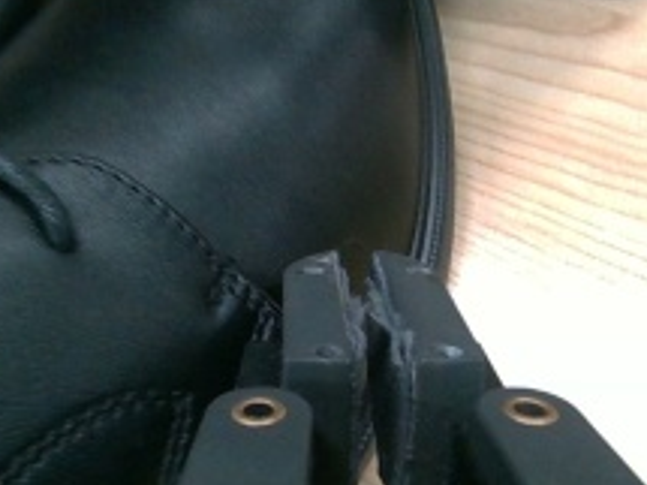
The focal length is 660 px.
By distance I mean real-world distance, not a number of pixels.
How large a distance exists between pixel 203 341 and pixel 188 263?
0.035 ft

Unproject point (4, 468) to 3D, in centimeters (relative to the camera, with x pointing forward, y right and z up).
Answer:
(6.9, -3.5, -2.5)

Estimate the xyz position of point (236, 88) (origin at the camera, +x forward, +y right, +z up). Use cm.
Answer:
(10.6, -1.4, 2.5)

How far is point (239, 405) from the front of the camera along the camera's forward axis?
0.071 m

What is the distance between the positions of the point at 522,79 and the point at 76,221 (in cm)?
12.2

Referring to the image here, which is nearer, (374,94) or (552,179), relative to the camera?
(374,94)

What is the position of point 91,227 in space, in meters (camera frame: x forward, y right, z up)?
(0.080, -0.029, 0.002)

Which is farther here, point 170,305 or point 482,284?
point 482,284

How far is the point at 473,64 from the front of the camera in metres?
0.170

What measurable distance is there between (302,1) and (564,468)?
3.12 inches

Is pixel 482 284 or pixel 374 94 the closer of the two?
pixel 374 94

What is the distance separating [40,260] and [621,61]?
0.458 ft

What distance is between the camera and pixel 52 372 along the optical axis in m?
0.082

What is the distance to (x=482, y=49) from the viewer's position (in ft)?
0.560

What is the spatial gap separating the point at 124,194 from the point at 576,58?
0.408 ft

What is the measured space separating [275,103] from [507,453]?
0.064 meters

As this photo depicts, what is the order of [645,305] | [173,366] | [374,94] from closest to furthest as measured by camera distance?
[173,366], [374,94], [645,305]

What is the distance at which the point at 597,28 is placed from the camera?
0.164 metres

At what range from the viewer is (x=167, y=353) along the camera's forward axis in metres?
0.080

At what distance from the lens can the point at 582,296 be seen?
140 mm

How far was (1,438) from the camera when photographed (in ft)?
0.234

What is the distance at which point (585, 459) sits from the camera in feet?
0.210

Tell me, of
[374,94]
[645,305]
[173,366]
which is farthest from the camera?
[645,305]
